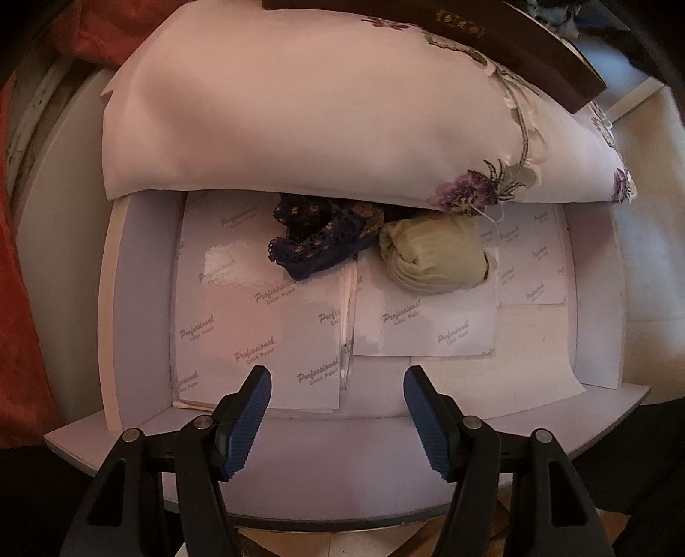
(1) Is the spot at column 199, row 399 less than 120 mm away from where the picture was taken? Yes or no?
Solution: no
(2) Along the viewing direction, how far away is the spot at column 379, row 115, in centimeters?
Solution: 9.8 cm
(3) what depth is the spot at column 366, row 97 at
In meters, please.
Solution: 0.092 m
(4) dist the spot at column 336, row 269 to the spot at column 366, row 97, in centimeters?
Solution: 11.8 cm
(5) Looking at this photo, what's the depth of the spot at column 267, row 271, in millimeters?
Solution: 183 mm
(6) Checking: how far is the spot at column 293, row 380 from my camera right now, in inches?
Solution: 7.1 in
